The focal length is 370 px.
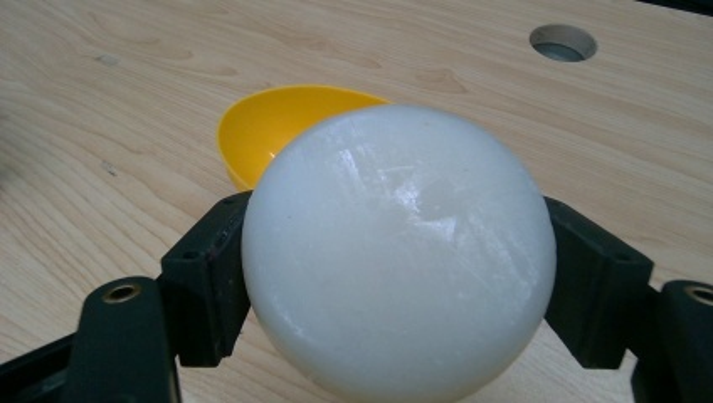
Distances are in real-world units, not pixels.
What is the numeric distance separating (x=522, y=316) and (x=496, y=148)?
0.04 m

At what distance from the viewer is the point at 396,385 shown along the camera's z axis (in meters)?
0.07

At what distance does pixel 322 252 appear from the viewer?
0.07 m

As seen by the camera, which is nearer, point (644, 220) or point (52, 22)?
point (644, 220)

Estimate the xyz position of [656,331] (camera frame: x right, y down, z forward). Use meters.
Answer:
(0.054, 0.023, 0.064)

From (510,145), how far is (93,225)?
0.26m

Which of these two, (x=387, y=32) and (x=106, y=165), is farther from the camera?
(x=387, y=32)

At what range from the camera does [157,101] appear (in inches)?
10.67

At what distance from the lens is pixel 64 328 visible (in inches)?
7.09

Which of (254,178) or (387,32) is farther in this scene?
(387,32)

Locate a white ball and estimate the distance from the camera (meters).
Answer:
(396, 252), 0.070 meters

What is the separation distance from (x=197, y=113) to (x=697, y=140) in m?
0.33

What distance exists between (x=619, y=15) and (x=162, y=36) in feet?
1.29

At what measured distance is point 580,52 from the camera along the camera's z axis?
29.1cm

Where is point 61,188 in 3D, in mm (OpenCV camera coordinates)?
(-186, -9, 230)

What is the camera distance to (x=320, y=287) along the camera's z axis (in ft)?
0.23

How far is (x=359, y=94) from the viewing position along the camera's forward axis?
0.587 ft

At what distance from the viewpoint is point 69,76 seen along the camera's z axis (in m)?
0.29
